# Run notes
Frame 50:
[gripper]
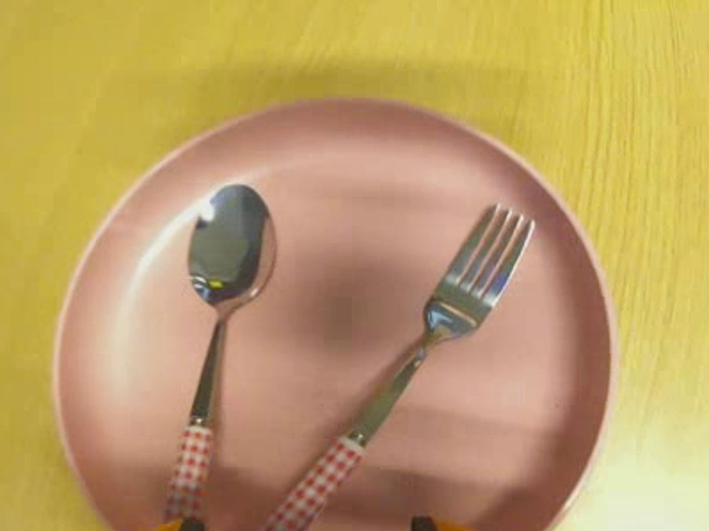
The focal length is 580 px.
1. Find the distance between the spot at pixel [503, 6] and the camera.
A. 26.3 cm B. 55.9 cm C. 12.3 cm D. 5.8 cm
A
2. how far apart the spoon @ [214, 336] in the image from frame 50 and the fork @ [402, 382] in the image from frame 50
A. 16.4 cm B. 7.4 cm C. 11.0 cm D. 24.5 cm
B
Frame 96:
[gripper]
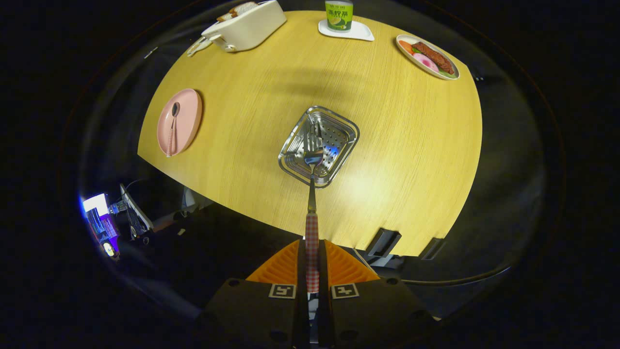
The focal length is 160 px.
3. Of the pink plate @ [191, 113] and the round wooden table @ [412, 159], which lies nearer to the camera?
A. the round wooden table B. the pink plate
A
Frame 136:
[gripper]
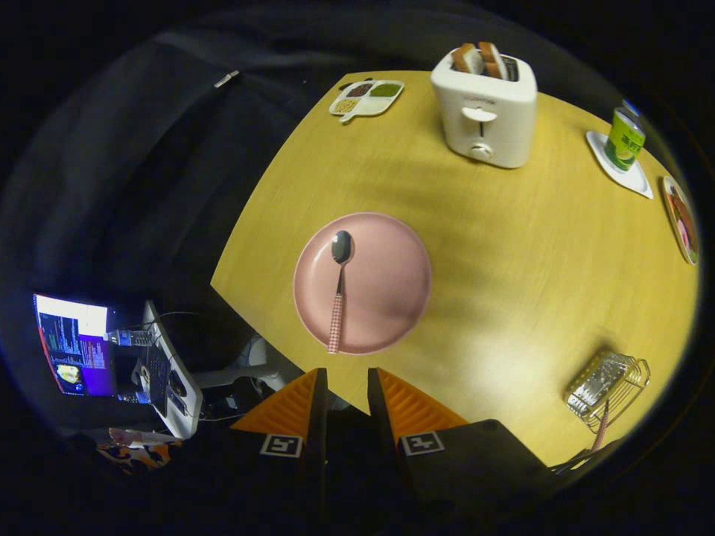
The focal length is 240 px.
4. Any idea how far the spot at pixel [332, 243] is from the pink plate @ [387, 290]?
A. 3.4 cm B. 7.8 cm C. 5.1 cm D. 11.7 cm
D
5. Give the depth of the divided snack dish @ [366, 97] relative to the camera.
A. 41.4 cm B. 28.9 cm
A
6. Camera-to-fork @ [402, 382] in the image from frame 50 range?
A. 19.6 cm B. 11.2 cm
A
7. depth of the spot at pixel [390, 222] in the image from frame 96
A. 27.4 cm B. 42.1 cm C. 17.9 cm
A
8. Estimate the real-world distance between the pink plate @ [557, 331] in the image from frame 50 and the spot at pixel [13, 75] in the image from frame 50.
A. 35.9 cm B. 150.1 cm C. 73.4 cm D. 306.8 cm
A
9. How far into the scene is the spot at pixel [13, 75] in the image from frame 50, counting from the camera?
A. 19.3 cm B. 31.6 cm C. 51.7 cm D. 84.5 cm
B
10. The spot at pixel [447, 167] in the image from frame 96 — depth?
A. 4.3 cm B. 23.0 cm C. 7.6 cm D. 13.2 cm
B
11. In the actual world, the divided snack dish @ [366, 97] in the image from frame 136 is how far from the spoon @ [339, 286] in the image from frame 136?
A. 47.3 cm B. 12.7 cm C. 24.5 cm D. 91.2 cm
A
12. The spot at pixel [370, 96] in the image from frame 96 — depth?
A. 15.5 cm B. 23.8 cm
B
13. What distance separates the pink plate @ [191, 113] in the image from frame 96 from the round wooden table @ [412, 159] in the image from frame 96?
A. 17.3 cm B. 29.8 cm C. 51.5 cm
C
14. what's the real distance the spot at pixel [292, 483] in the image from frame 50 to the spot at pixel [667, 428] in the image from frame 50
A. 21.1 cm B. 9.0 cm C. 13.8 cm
C
